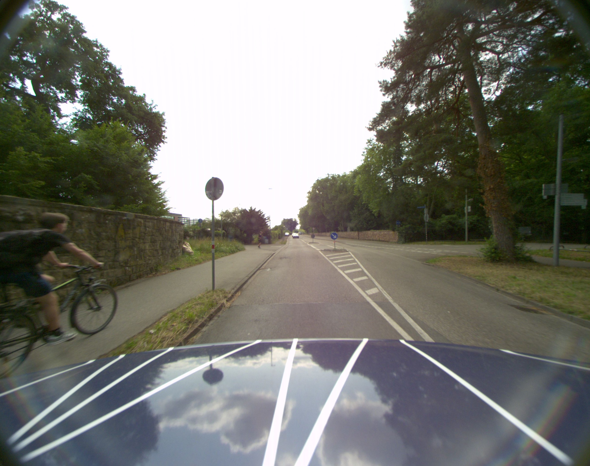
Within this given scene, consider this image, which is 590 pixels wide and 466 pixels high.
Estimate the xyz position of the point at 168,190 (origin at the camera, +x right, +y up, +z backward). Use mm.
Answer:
(-10767, 3797, -17466)

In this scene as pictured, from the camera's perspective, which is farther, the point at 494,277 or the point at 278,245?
the point at 278,245

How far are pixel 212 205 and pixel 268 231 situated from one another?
25.3m

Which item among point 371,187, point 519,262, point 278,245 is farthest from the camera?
point 371,187

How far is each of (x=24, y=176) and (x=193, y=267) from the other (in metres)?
8.13

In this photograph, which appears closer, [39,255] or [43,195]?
[39,255]

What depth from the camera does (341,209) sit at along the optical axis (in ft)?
146

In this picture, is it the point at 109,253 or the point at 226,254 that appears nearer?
the point at 109,253

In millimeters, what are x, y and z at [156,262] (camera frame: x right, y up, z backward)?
(-5054, -1002, -7521)

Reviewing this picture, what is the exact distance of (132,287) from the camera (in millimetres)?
5979

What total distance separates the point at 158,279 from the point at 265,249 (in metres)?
14.1

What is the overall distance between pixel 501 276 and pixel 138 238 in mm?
12446

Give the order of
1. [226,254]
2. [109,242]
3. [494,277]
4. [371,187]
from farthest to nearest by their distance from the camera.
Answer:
[371,187] → [226,254] → [494,277] → [109,242]

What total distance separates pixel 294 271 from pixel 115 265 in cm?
601

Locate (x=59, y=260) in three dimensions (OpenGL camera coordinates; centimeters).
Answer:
(-284, -31, -248)

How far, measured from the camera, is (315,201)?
7601 cm

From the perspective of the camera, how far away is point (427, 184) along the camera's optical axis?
14456mm

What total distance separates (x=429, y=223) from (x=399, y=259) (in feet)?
45.5

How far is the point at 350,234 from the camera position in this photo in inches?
1808

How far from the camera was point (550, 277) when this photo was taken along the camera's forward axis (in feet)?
25.2

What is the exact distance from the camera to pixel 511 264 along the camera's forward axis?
31.7 ft

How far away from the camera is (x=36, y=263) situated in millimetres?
2288

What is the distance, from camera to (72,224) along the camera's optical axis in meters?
4.32
